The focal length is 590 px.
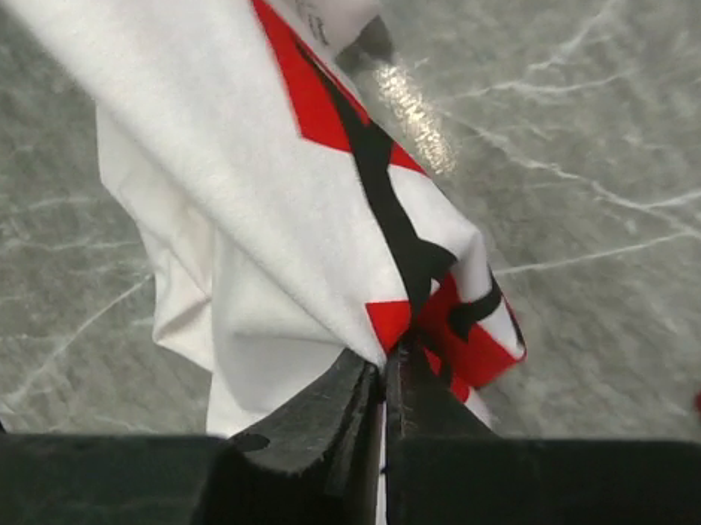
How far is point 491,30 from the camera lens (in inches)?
13.20

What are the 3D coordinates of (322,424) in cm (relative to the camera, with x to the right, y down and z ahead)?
(-0.4, 2.3, 8.4)

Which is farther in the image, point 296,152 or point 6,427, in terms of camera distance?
point 6,427

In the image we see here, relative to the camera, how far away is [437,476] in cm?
3.2

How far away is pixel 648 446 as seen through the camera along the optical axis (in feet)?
0.11

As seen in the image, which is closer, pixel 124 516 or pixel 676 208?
pixel 124 516

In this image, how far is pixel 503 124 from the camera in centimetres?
33.3

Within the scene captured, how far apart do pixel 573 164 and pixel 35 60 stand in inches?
13.19

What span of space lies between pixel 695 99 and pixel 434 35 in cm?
15.5

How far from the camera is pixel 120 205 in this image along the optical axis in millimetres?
370

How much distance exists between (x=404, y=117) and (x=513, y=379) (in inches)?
6.48

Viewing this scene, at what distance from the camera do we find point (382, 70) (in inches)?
13.60

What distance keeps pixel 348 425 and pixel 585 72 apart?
30.7 cm

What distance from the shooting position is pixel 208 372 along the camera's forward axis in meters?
0.36

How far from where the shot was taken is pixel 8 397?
0.38 m

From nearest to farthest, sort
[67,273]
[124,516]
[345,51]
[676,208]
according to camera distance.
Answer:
[124,516], [676,208], [345,51], [67,273]

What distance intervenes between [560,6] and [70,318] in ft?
1.14

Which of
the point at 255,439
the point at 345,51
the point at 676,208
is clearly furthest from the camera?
the point at 345,51

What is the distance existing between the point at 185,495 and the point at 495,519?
0.66 inches

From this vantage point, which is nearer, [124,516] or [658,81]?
[124,516]

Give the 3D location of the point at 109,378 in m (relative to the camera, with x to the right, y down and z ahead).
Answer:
(-0.145, 0.070, 0.368)

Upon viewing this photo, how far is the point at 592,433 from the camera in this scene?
320 millimetres

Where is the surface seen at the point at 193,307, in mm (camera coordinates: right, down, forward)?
(-90, 26, 347)
